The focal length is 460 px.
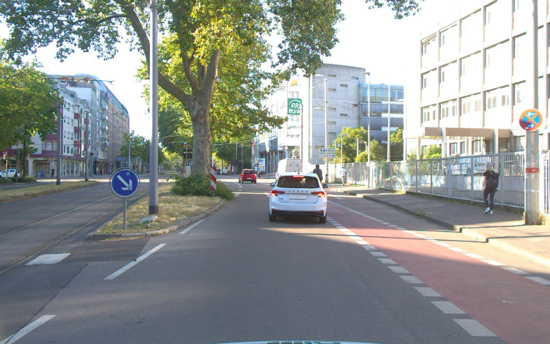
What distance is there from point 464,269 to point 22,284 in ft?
21.3

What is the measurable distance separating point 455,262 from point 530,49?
24.9 ft

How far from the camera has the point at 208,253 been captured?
8318mm

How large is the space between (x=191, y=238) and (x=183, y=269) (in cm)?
302

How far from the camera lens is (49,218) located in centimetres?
1452

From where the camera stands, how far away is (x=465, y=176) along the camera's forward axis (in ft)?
65.3

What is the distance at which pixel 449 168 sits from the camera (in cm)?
2168

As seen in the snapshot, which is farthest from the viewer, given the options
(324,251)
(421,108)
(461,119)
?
(421,108)

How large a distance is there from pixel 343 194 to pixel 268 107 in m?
8.03

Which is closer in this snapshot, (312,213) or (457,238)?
(457,238)

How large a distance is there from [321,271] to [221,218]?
765cm

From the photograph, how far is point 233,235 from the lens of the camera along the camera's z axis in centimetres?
1059

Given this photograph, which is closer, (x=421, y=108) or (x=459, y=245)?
(x=459, y=245)

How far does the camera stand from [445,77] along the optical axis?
61.3m

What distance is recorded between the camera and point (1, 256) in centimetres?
820

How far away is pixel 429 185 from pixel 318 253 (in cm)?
1784

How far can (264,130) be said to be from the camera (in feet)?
108

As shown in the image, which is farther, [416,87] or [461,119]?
[416,87]

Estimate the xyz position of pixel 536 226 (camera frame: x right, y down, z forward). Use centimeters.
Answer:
(676, 144, 1217)

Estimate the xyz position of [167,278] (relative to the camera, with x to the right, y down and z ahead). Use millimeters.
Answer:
(-1581, 1466, 6502)

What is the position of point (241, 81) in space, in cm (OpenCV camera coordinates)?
(-290, -634, 3504)

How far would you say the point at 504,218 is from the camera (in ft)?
46.7

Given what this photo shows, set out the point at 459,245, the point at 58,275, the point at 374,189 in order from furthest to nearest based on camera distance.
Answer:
1. the point at 374,189
2. the point at 459,245
3. the point at 58,275
